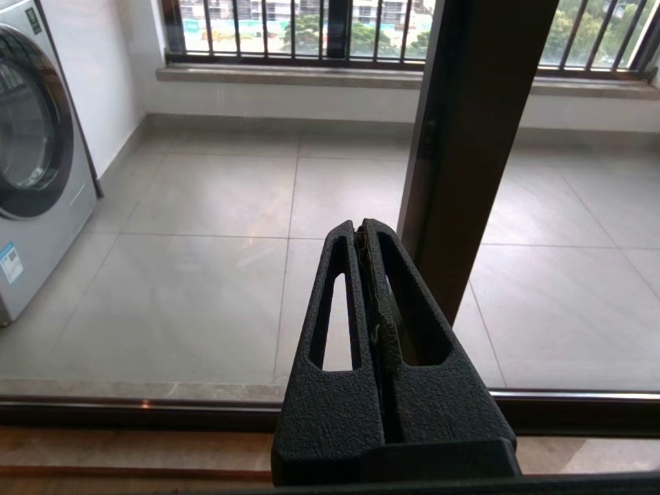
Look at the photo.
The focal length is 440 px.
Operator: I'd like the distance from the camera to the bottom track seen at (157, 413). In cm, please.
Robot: 101.9 cm
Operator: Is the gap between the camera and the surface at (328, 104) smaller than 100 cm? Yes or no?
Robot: no
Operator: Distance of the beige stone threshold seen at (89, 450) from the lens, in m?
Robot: 0.959 m
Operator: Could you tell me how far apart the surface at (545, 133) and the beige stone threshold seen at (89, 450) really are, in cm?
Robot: 225.7 cm
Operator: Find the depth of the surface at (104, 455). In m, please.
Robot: 0.950 m
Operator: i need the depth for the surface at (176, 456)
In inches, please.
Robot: 37.5 in
